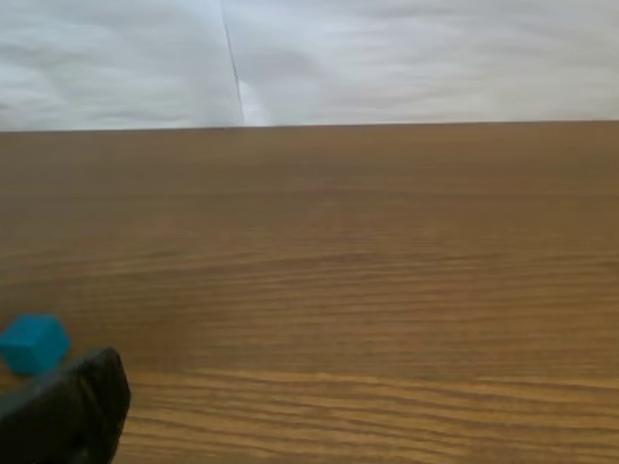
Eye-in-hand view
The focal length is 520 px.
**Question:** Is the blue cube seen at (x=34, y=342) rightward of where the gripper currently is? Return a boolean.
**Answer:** false

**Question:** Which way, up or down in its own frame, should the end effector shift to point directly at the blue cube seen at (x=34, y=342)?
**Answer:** down

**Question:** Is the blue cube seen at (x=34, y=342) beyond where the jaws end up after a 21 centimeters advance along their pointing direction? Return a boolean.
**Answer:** false

